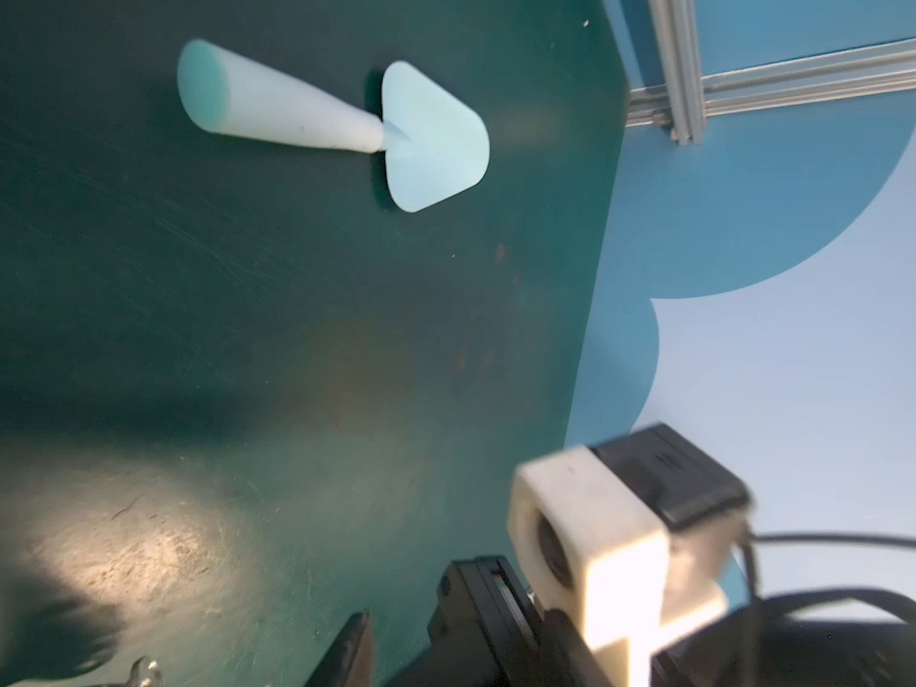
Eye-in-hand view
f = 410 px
Input: The pale blue toy shovel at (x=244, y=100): how do the jaws need to move on all three axes to get there (m)?
Output: left 0.074 metres, up 0.110 metres, forward 0.116 metres
